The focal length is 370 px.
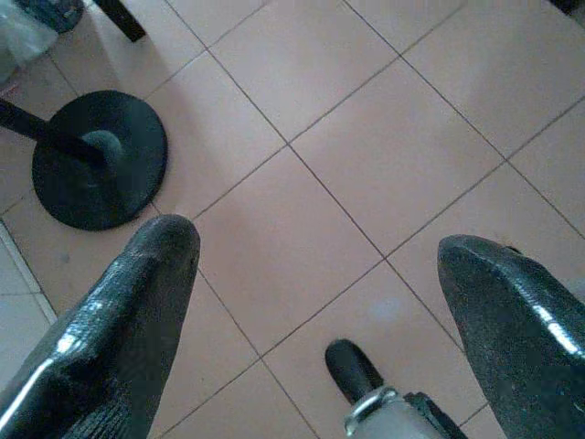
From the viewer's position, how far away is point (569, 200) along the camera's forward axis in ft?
2.105

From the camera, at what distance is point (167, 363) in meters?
0.082

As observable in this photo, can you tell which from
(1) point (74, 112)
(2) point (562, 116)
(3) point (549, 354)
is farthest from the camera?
(1) point (74, 112)

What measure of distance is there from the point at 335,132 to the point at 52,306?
0.665m

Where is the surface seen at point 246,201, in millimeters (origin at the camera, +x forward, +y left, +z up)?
(725, 97, 33)

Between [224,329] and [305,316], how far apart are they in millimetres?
153

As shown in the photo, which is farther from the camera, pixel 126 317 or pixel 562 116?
pixel 562 116

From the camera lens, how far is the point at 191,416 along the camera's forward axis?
2.195ft

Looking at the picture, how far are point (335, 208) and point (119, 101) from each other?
0.514 meters

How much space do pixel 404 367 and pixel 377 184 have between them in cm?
32.3

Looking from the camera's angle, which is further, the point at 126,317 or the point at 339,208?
the point at 339,208

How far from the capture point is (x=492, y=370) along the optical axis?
0.078 metres

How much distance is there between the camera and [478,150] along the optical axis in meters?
0.677

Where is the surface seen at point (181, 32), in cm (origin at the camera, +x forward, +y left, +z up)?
(81.4, 25.3, 41.0)

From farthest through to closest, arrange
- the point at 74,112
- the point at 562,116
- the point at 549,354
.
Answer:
the point at 74,112, the point at 562,116, the point at 549,354

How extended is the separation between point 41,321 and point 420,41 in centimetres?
90.5

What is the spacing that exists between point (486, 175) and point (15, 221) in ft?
3.163

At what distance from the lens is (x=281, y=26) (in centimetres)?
78.0

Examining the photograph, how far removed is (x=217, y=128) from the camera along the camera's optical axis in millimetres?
762

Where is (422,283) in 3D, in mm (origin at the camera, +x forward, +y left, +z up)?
(646, -220, -113)

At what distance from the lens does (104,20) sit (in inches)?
33.36

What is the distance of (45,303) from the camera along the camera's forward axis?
73.5 cm

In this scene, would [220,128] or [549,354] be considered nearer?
[549,354]
